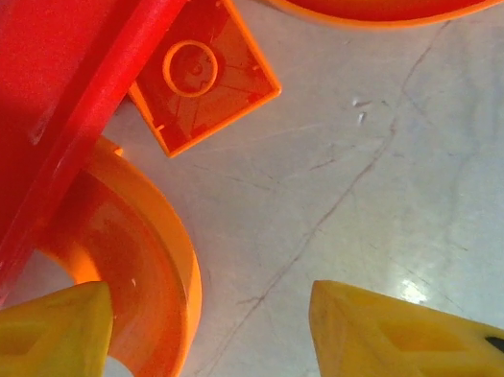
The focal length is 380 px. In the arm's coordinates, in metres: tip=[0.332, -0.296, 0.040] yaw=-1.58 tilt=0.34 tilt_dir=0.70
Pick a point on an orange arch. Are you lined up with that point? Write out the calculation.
Orange arch: pixel (150, 259)
Going straight down, the gripper lands at: (224, 265)
Gap right in the picture ≈ -0.017 m
Gap up in the picture ≈ 0.008 m
Picture right, in the arm's axes = (cos(yaw), sin(yaw)) = (cos(-1.58), sin(-1.58)) = (-0.009, -1.000)
Picture up, in the arm's axes = (-sin(yaw), cos(yaw)) = (1.000, -0.009)
Move = gap right · picture right + gap up · picture up = -0.017 · (-0.009, -1.000) + 0.008 · (1.000, -0.009) = (0.008, 0.017) m
New position = tip + move = (0.332, -0.296) + (0.008, 0.017) = (0.340, -0.279) m
Length of the move = √(0.008² + 0.017²) = 0.019 m
Lined up (within 0.02 m)? 0.019 < 0.02, so yes
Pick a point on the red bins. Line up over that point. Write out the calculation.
Red bins: pixel (50, 73)
Going straight down, the gripper lands at: (224, 265)
Gap right in the picture ≈ -0.026 m
Gap up in the picture ≈ 0.055 m
Picture right, in the arm's axes = (cos(yaw), sin(yaw)) = (cos(-1.58), sin(-1.58)) = (-0.009, -1.000)
Picture up, in the arm's axes = (-sin(yaw), cos(yaw)) = (1.000, -0.009)
Move = gap right · picture right + gap up · picture up = -0.026 · (-0.009, -1.000) + 0.055 · (1.000, -0.009) = (0.055, 0.026) m
New position = tip + move = (0.332, -0.296) + (0.055, 0.026) = (0.387, -0.270) m
Length of the move = √(0.055² + 0.026²) = 0.061 m
Lined up before the move (within 0.02 m)? 0.061 ≥ 0.02, so no
